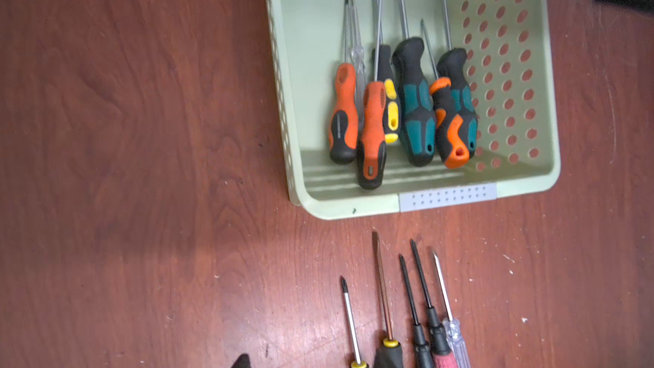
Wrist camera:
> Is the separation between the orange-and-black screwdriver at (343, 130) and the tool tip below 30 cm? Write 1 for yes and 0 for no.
1
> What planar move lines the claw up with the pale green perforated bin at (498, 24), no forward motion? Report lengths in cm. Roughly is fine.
right 17 cm, up 13 cm
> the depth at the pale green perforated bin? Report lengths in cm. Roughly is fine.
22 cm
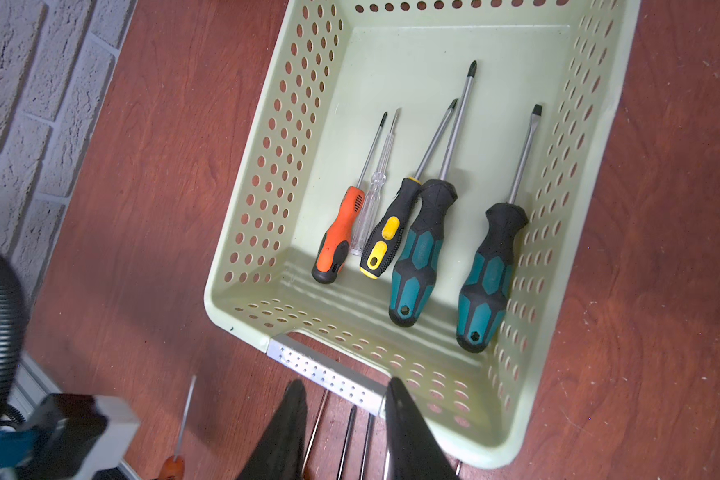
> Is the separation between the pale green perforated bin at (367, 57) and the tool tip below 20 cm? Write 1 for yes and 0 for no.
0
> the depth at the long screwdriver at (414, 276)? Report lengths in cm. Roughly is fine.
20 cm
